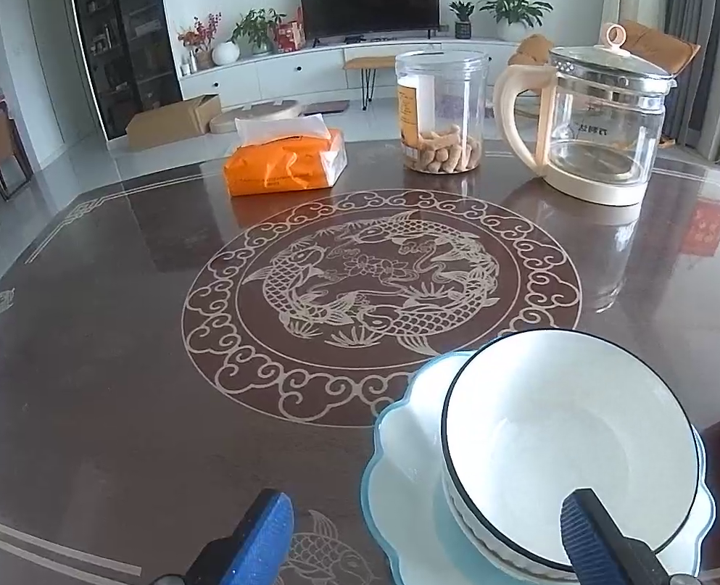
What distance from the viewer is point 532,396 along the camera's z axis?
7.43 inches

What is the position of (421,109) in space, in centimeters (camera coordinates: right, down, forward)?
(6.7, -22.7, 51.1)

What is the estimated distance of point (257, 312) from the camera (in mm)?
381

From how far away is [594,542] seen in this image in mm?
78

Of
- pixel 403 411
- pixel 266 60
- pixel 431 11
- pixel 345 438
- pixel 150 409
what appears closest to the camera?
pixel 403 411

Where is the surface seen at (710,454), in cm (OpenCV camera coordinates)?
(23.3, 9.9, 21.5)

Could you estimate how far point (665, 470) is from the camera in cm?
14.7

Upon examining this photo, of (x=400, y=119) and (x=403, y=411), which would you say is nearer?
(x=403, y=411)

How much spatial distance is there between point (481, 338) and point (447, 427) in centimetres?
17.8

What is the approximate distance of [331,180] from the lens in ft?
1.80

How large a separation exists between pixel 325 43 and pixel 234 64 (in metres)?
0.61

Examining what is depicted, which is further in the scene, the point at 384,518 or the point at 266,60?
the point at 266,60

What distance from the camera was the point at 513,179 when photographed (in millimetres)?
534

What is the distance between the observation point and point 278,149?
1.787ft

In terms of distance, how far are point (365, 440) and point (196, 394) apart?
0.457 ft

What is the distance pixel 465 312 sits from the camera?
0.35 m

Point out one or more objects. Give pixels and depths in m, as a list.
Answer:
- bench (93,388): 0.340 m
- plate (419,555): 0.164 m

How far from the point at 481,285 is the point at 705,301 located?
0.733 feet
